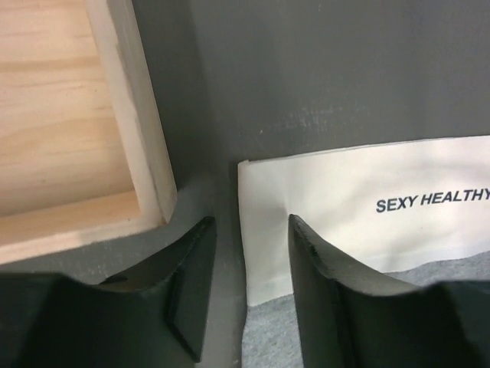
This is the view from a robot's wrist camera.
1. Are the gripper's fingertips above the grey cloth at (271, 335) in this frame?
yes
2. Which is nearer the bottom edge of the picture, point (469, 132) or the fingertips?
the fingertips
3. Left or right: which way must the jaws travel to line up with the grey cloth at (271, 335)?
right
